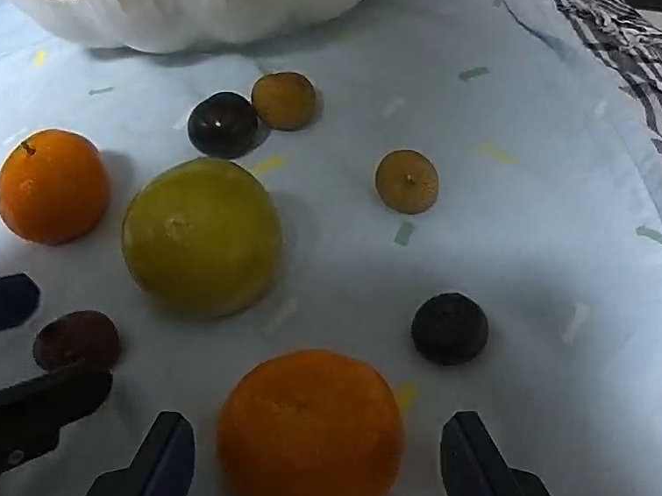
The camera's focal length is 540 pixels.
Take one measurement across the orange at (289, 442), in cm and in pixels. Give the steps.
Real size: about 4.3 cm
Edge pixels: (216, 442), (404, 442)
Apparent size = 404 - 216 = 188 px
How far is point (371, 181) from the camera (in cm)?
19.7
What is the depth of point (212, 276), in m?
0.144
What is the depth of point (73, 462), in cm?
13.6
